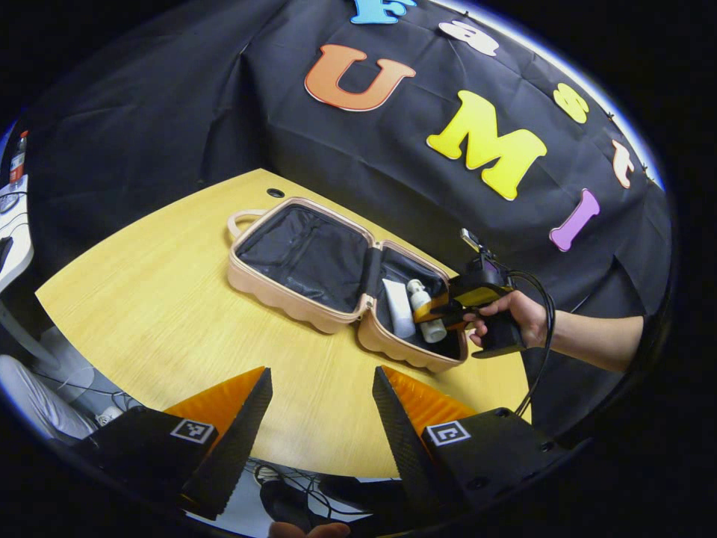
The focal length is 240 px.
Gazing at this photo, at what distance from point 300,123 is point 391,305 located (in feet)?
2.06

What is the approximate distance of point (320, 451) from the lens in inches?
7.93

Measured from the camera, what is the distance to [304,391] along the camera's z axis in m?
0.26

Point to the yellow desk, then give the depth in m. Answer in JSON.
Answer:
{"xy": [153, 314], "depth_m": 0.206}

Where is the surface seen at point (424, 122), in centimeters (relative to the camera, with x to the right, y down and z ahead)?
(20.5, -47.2, 54.1)

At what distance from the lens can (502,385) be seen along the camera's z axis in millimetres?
482

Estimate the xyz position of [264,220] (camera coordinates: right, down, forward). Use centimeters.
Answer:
(-15.6, -9.3, 36.6)

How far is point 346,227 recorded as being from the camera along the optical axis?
1.735ft

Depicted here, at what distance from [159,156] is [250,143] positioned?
1.000ft

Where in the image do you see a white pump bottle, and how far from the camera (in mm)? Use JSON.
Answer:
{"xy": [435, 331], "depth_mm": 393}

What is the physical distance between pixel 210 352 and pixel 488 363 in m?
0.63

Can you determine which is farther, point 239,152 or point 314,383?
point 239,152

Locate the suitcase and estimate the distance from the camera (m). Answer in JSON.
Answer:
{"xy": [343, 281], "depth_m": 0.397}

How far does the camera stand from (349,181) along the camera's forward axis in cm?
67.9

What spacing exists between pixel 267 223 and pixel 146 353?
29.8 centimetres

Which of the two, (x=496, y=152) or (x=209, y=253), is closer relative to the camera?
(x=209, y=253)

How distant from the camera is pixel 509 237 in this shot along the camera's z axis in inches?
28.04

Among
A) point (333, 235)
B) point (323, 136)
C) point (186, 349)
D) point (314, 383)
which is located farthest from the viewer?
point (323, 136)

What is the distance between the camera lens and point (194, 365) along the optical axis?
0.20 m

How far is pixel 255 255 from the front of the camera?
0.33 m
